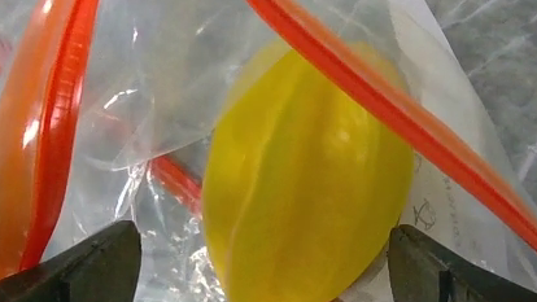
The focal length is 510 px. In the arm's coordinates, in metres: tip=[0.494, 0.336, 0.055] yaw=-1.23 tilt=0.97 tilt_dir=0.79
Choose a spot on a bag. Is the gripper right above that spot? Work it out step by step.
Bag: at (119, 77)
Going straight down, the gripper lands at: (272, 227)
Gap right in the picture: about -0.109 m
Gap up in the picture: about 0.056 m
Picture right, in the arm's axes = (cos(yaw), sin(yaw)) = (cos(-1.23), sin(-1.23)) = (0.334, -0.942)
Picture up, in the arm's axes = (-sin(yaw), cos(yaw)) = (0.942, 0.334)
Move = gap right * picture right + gap up * picture up = -0.109 * (0.334, -0.942) + 0.056 * (0.942, 0.334) = (0.016, 0.121) m
Target = tip + move = (0.494, 0.336) + (0.016, 0.121) = (0.510, 0.457) m
Distance to move = sqrt(0.016^2 + 0.121^2) = 0.122 m
Lined up (within 0.02 m)? 0.122 >= 0.02, so no
